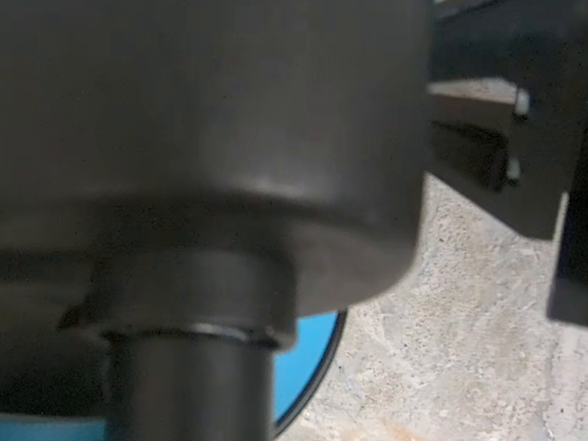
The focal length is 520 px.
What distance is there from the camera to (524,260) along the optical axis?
0.287m

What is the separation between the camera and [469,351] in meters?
0.269

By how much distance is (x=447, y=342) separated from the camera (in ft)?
0.879

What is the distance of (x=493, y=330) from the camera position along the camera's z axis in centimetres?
27.4

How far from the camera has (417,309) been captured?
10.60 inches

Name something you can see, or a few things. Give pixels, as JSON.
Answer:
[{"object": "black caster", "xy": [6, 119]}]

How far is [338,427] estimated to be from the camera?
9.73 inches

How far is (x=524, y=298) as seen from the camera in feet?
0.923
